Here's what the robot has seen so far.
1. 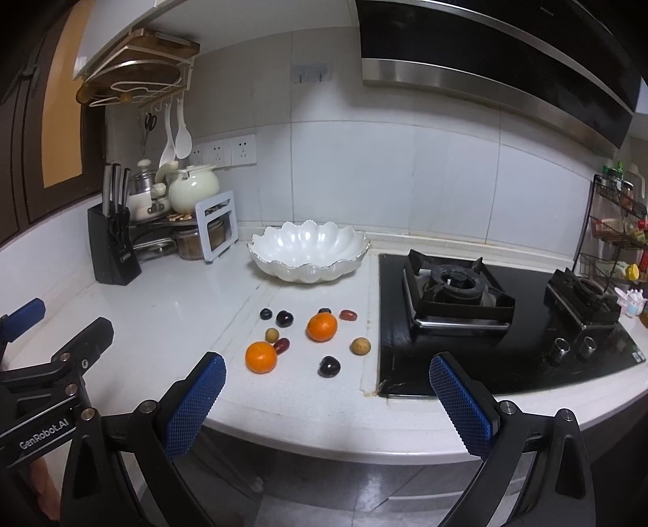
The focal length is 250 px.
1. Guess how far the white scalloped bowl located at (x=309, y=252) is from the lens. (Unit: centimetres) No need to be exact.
Its depth is about 66 cm.
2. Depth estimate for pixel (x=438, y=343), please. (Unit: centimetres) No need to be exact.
It's 36 cm away.
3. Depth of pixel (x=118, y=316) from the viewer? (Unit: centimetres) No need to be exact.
The camera is 40 cm from pixel (x=118, y=316).
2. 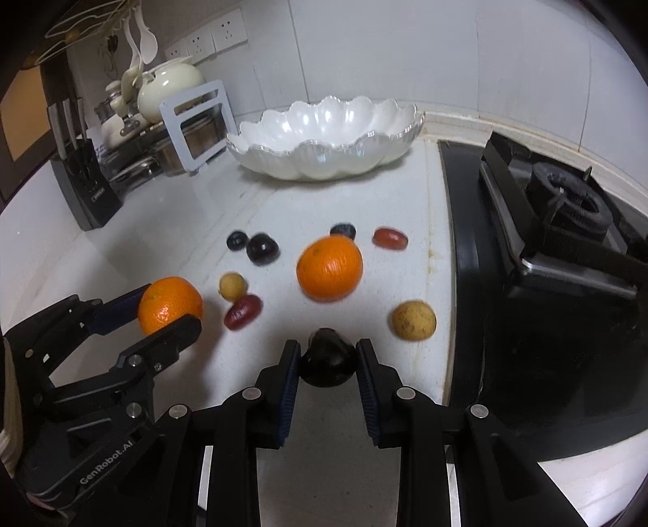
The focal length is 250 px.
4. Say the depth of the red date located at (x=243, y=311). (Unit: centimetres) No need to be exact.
About 17 cm.
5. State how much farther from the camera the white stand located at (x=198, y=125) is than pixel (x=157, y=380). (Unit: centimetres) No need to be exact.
Approximately 24 cm.
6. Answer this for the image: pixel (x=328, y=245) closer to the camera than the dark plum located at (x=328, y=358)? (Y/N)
N
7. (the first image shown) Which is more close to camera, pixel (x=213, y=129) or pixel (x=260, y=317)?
Pixel (x=260, y=317), by the look of it.
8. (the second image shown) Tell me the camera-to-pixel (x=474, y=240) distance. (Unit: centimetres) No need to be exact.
The camera is 19 cm from pixel (x=474, y=240).
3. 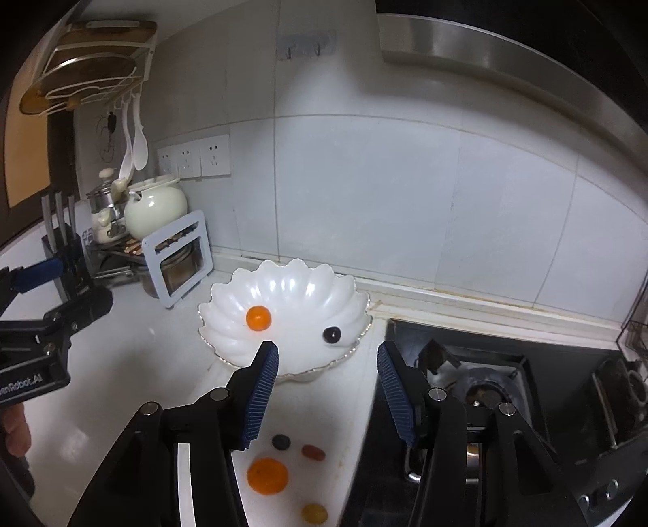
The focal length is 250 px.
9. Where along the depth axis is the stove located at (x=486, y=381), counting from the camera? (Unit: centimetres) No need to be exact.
28 cm, roughly.
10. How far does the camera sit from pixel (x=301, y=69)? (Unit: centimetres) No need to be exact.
33 cm from the camera.
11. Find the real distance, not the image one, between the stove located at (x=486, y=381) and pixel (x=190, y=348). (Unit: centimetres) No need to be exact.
The distance is about 48 cm.
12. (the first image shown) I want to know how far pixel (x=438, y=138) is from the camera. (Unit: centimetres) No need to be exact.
Somewhere near 54 cm.
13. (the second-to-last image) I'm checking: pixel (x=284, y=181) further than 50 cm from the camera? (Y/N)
N
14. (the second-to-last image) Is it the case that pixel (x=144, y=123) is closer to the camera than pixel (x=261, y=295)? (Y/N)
N
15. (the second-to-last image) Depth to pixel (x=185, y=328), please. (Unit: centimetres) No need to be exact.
Estimated at 12 cm.
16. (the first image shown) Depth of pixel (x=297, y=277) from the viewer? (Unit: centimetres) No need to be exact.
49 cm, roughly.
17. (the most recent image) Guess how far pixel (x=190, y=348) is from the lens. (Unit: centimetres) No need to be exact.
Around 38 cm.
